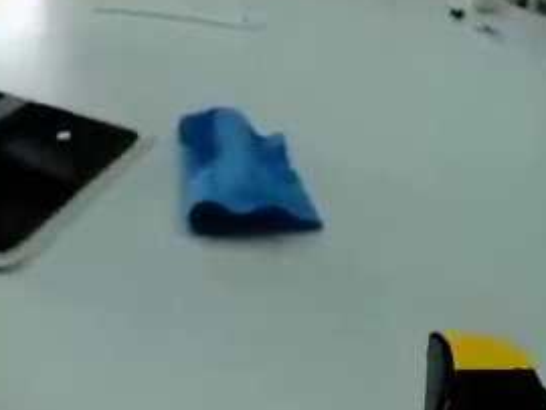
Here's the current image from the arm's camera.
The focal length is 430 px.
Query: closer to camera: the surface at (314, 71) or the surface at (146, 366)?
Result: The surface at (146, 366) is nearer.
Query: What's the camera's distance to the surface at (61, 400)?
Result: Roughly 6.5 inches.
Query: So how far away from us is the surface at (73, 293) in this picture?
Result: Estimated at 8.4 inches.
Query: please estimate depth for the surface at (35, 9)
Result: 24.8 inches.
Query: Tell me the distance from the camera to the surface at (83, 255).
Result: About 9.2 inches from the camera.
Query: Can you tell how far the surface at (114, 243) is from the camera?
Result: Looks like 9.6 inches.
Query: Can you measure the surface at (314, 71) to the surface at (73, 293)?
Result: About 13.6 inches.
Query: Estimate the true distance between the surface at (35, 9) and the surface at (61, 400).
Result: It comes to 28.7 inches.
